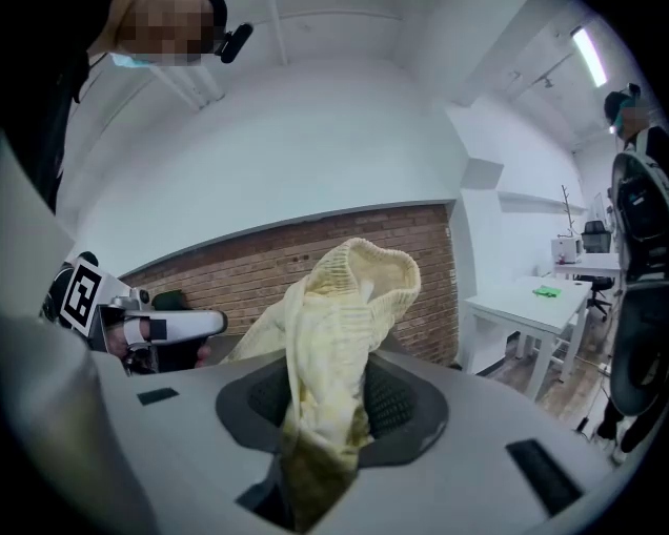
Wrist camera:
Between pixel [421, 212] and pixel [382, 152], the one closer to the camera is pixel [382, 152].
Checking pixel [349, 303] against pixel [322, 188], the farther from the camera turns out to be pixel [322, 188].
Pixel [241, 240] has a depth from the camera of 969 millimetres.
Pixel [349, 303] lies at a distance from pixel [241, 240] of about 1094 millimetres.
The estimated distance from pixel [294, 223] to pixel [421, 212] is 854 millimetres.
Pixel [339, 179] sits 850 millimetres from the camera.
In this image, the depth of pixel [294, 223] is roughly 928 millimetres.
